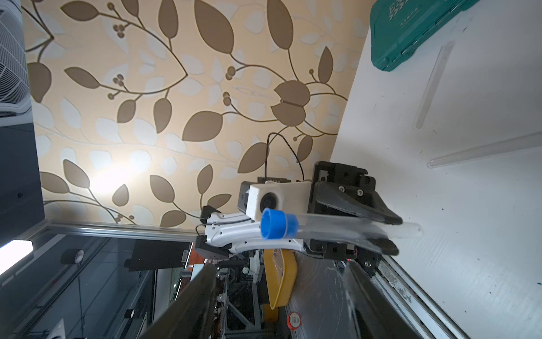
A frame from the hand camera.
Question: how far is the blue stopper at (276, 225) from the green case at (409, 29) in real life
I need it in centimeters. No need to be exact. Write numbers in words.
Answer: forty-eight centimetres

